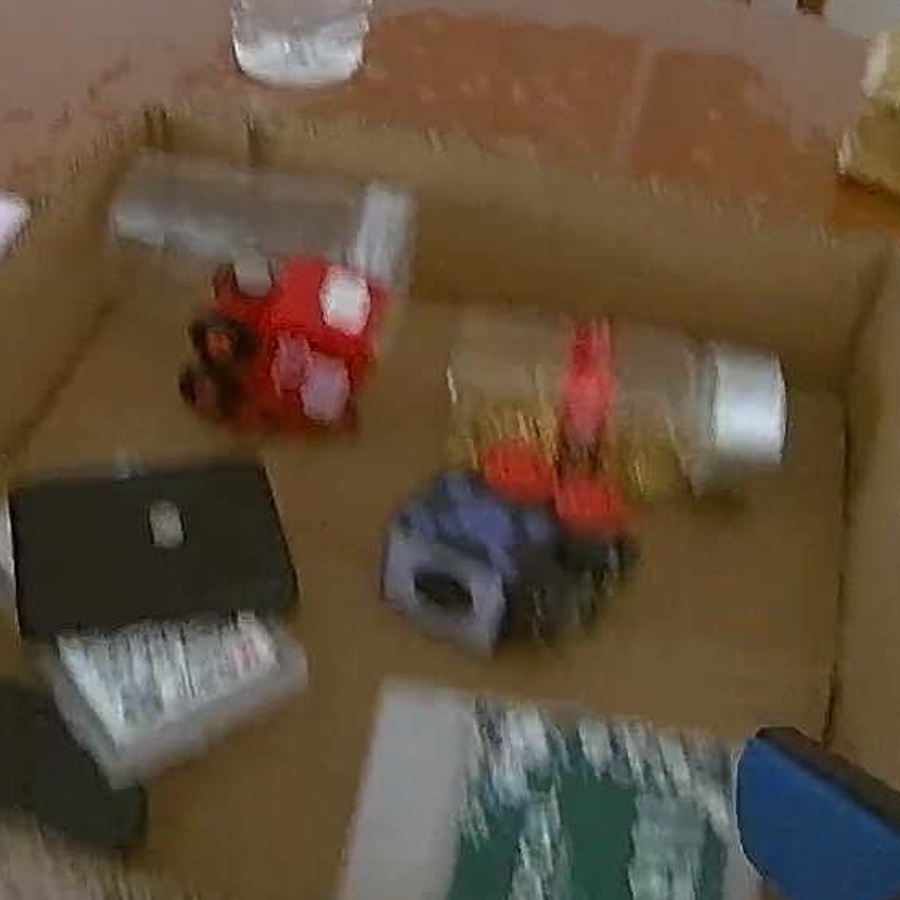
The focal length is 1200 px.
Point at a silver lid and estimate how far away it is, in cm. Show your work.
Position in the image: (749, 396)
Edge pixels: (735, 485), (753, 351)
Span in pixels = √((753 − 735)² + (485 − 351)²) = 135 px
Physical span ≈ 3.7 cm
Distance = focal length × physical span / span in pixels = 1200 × 3.7 / 135 = 32.9 cm
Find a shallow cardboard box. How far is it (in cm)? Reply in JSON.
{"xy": [784, 599], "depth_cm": 31.6}
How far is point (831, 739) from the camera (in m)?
0.279
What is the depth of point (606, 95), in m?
0.519
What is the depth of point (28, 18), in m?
0.565
